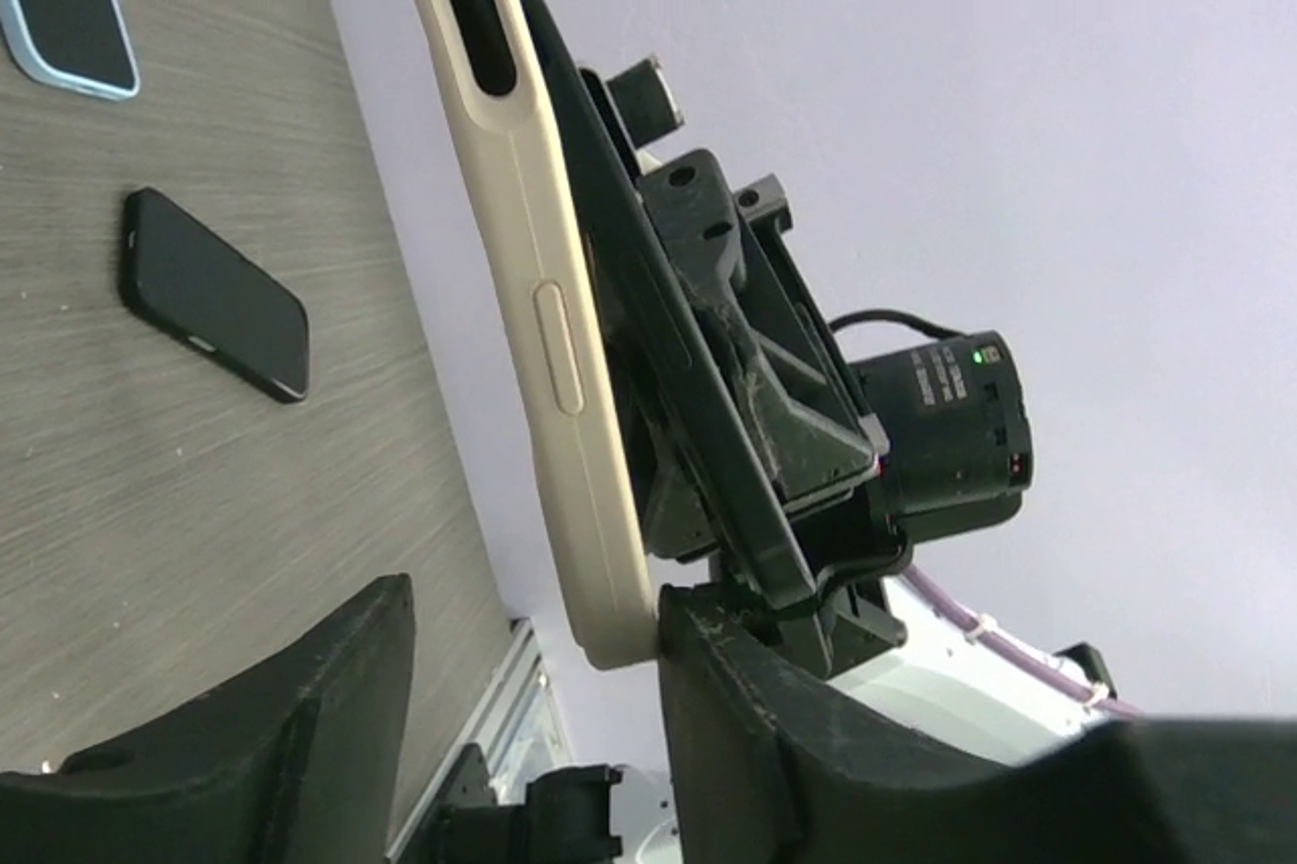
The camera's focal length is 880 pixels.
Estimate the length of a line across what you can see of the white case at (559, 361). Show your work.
Physical span: about 8.6 cm
Edge pixels: (495, 98), (633, 662)
Span in the image = sqrt((633 - 495)^2 + (662 - 98)^2) = 581 px
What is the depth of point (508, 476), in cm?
85.9
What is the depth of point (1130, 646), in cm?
79.0
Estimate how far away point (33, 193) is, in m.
0.403
